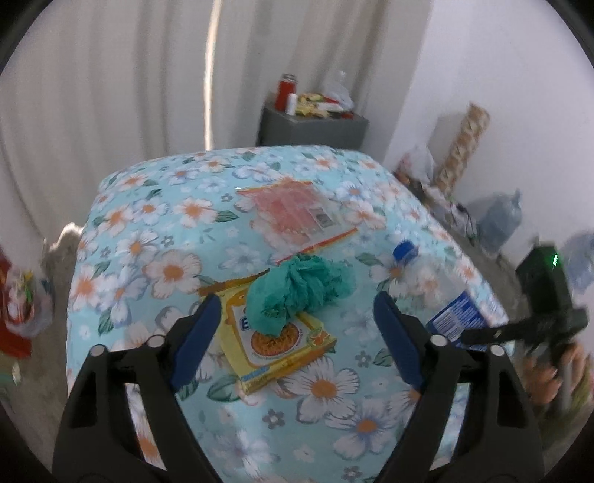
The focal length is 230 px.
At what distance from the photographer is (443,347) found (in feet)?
0.21

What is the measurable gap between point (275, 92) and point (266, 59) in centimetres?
23.6

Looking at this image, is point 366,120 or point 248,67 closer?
point 248,67

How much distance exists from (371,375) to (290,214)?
0.23 meters

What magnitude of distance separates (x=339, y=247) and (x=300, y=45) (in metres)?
1.21

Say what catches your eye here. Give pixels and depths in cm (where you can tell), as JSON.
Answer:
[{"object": "red bag", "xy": [13, 344]}, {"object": "grey side table", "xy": [312, 126], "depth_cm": 95.0}, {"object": "water jug", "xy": [498, 219]}, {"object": "pink plastic packet", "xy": [297, 211], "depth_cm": 31.9}, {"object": "yellow wrapper", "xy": [281, 345], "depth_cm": 18.0}, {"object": "floral bedspread", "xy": [156, 222], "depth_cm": 26.0}]

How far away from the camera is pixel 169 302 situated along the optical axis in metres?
0.19

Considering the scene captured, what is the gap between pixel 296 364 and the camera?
170 millimetres

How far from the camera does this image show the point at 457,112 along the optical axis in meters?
1.20

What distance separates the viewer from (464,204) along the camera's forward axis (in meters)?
1.40

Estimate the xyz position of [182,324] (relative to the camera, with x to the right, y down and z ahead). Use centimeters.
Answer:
(-4.8, 3.6, 8.0)

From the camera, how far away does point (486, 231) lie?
114.3 cm

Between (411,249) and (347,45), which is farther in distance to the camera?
(347,45)

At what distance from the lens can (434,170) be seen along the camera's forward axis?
4.632 feet

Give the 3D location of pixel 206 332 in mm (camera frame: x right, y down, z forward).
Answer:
(-41, 43, 90)

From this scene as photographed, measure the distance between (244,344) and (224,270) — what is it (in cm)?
8.6

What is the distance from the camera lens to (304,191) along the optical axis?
0.35 meters

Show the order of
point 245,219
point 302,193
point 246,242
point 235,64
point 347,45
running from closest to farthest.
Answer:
point 246,242 < point 245,219 < point 302,193 < point 235,64 < point 347,45
